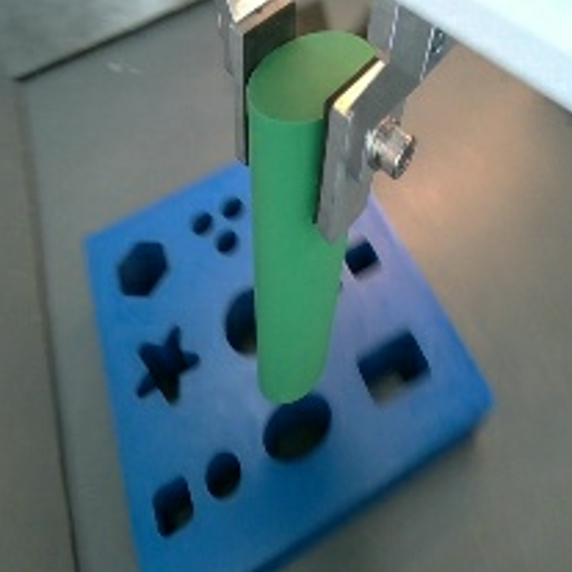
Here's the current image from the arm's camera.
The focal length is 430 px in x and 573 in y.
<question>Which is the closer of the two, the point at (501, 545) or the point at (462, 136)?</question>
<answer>the point at (501, 545)</answer>
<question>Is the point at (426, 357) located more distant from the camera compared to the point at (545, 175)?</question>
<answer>no</answer>
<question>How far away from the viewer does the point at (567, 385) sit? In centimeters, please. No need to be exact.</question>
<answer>33 cm</answer>
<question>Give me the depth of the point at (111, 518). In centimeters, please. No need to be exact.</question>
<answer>31 cm</answer>
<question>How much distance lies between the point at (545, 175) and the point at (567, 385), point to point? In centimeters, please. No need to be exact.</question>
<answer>16 cm</answer>
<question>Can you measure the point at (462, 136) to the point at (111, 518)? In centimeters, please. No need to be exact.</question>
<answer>41 cm</answer>
